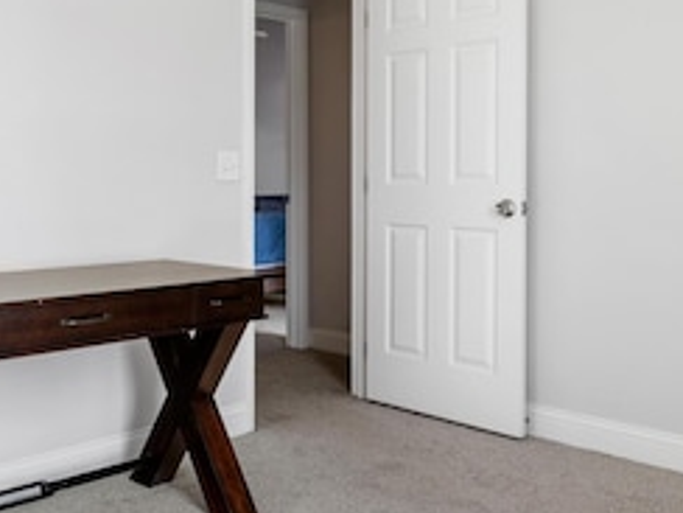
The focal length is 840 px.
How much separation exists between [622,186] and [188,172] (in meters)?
1.64

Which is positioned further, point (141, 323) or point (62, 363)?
point (62, 363)

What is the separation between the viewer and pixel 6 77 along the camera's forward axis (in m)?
2.55

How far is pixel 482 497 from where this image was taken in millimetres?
2946

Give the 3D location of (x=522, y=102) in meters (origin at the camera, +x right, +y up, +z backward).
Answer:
(0.70, 0.63, -3.51)

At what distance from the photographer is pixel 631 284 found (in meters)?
3.41

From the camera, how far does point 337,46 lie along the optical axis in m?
4.93

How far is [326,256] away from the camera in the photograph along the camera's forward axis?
5102 millimetres

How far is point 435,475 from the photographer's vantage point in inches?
123

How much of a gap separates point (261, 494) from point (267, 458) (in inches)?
13.8

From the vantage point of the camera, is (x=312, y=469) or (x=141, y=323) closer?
(x=141, y=323)

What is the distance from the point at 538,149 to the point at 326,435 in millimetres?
1448

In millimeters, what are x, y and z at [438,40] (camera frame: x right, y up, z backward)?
(399, 942, -3707)

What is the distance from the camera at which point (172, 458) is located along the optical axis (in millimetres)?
2827

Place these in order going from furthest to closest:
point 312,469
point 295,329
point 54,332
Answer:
point 295,329 > point 312,469 > point 54,332

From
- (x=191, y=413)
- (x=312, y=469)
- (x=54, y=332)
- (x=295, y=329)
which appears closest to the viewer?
(x=54, y=332)

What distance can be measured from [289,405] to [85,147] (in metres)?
1.68

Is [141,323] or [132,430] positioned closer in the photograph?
[141,323]

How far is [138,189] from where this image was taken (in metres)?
3.00

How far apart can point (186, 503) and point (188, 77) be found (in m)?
1.53

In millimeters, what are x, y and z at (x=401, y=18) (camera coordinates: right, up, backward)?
(254, 1077, -3810)

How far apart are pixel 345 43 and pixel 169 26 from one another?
199cm

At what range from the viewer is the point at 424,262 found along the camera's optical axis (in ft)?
12.7
